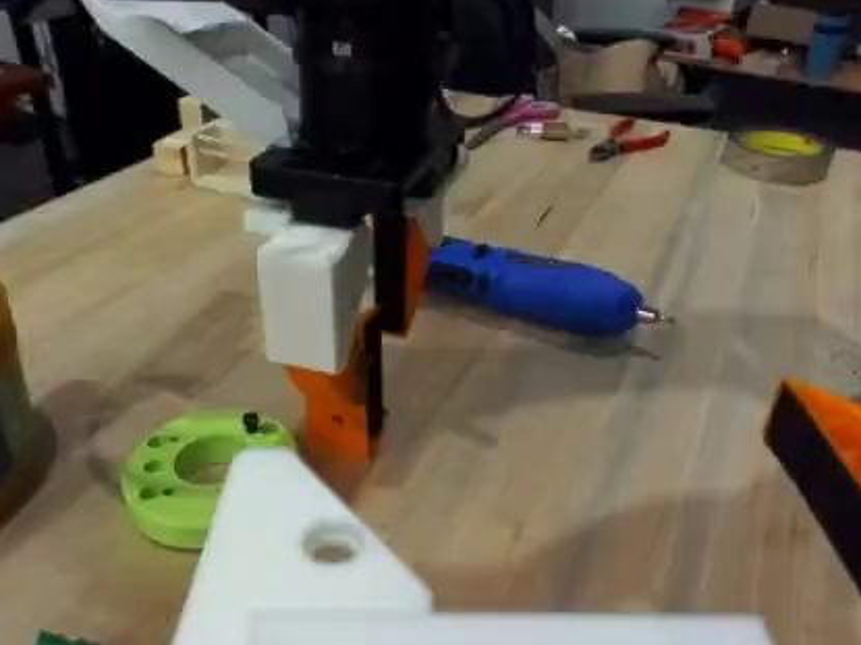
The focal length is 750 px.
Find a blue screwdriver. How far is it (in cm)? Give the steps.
Pixel: (571, 297)
Edge pixels: (543, 324), (559, 259)
Span in pixels = √((559 - 543)² + (324 - 259)²) = 67 px
Physical span ≈ 4.6 cm
Distance from the camera = focal length × physical span / span in pixels = 750 × 4.6 / 67 = 51.5 cm
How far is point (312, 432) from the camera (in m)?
0.43
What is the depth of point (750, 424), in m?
0.45
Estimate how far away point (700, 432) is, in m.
0.44
